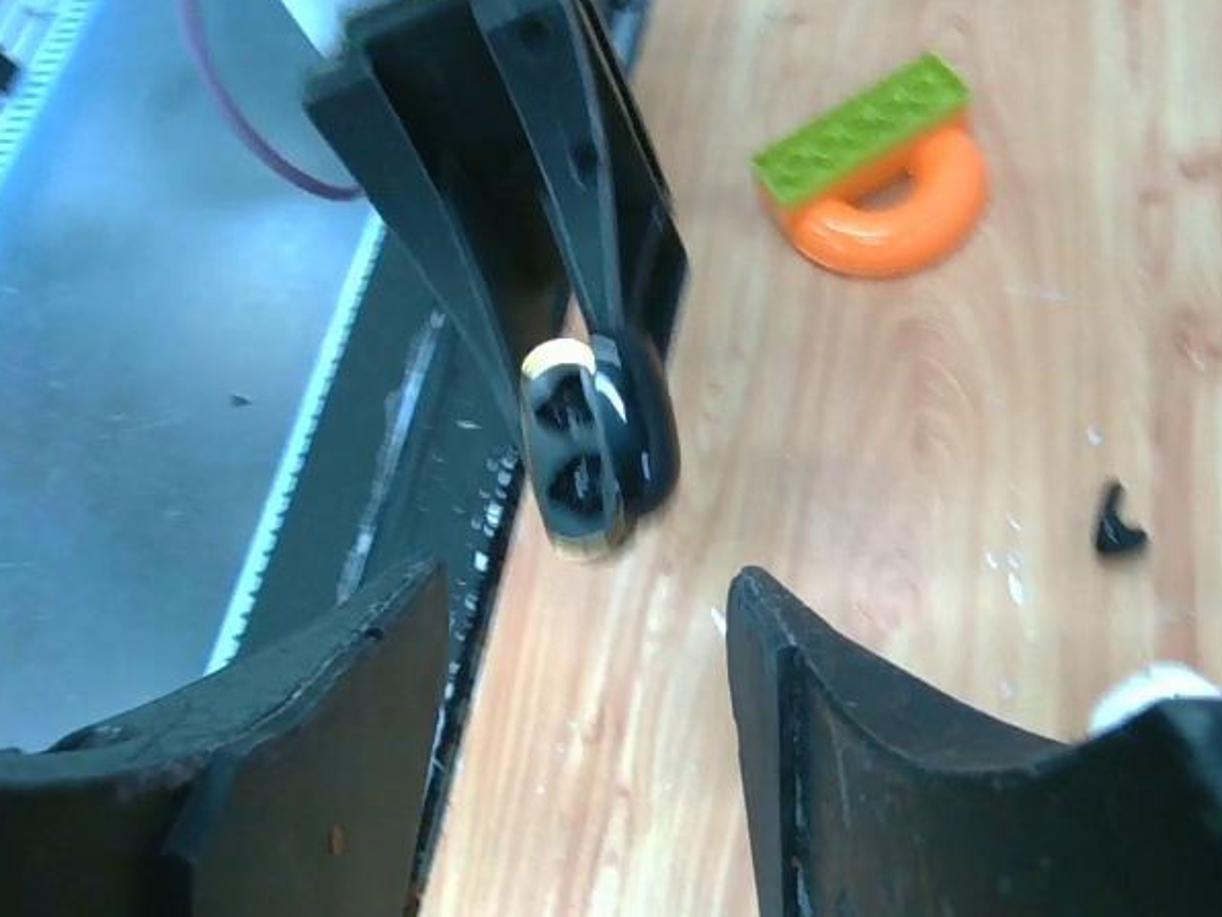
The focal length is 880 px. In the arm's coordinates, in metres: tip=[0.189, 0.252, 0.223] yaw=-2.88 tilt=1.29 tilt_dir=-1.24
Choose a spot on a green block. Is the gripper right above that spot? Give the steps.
Green block: pixel (909, 103)
Spot straight below the gripper: (740, 733)
Gap right in the image ≈ 0.094 m
Gap up in the image ≈ 0.266 m
Image right, in the arm's axes = (cos(yaw), sin(yaw)) = (cos(-2.88), sin(-2.88)) = (-0.966, -0.259)
Image up, in the arm's axes = (-sin(yaw), cos(yaw)) = (0.259, -0.966)
Move = gap right × image right + gap up × image up = 0.094 × (-0.966, -0.259) + 0.266 × (0.259, -0.966) = (-0.022, -0.281) m
New position = tip + move = (0.189, 0.252) + (-0.022, -0.281) = (0.167, -0.029) m
Length of the move = √((-0.022)² + (-0.281)²) = 0.282 m
Lined up (within 0.02 m)? 0.282 ≥ 0.02, so no
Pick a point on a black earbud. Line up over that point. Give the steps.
Black earbud: pixel (595, 396)
Spot straight below the gripper: (740, 733)
Gap right in the image ≈ -0.010 m
Gap up in the image ≈ 0.056 m
Image right, in the arm's axes = (cos(yaw), sin(yaw)) = (cos(-2.88), sin(-2.88)) = (-0.966, -0.259)
Image up, in the arm's axes = (-sin(yaw), cos(yaw)) = (0.259, -0.966)
Move = gap right × image right + gap up × image up = -0.010 × (-0.966, -0.259) + 0.056 × (0.259, -0.966) = (0.024, -0.052) m
New position = tip + move = (0.189, 0.252) + (0.024, -0.052) = (0.213, 0.200) m
Length of the move = √(0.024² + (-0.052)²) = 0.057 m
Lined up before the move (within 0.02 m)? 0.057 ≥ 0.02, so no
